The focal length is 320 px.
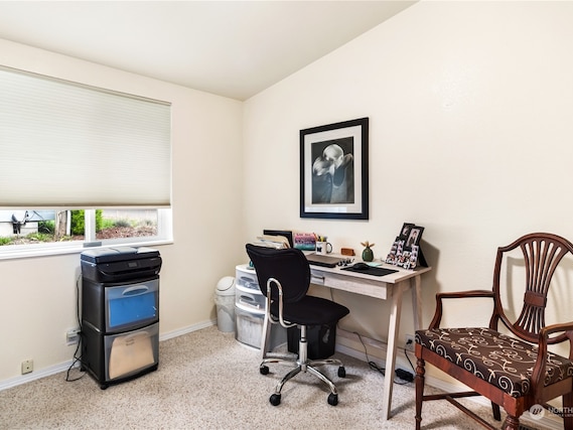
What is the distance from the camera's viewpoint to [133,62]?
265 centimetres

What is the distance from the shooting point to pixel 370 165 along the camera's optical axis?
8.59 feet

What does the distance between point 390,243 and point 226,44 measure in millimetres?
2048

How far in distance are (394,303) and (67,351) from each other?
8.06 feet

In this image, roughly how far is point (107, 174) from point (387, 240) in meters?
2.38

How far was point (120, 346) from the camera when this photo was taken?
2.26 metres

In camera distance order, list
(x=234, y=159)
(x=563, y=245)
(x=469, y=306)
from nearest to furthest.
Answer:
(x=563, y=245) < (x=469, y=306) < (x=234, y=159)

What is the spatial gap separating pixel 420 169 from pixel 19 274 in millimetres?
2969

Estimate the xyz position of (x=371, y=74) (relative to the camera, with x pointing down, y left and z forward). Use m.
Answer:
(-1.13, -0.68, 2.59)

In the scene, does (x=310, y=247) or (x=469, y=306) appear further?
(x=310, y=247)

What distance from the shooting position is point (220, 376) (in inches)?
94.2

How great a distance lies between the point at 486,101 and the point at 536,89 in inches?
9.7

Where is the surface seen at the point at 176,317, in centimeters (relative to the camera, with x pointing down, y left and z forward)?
(101, 108, 315)

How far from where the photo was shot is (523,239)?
187 centimetres

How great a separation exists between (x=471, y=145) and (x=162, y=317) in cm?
294

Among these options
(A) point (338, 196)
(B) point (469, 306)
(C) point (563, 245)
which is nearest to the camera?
(C) point (563, 245)

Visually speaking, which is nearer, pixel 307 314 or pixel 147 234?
pixel 307 314

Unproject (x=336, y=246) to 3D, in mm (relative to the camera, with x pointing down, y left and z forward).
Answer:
(277, -445, 2860)

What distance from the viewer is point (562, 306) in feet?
6.01

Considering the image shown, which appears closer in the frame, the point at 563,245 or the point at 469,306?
the point at 563,245

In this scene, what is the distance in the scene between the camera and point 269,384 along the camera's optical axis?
2.29m

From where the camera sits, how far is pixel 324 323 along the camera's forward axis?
6.78 ft

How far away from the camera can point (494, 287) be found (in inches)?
77.3
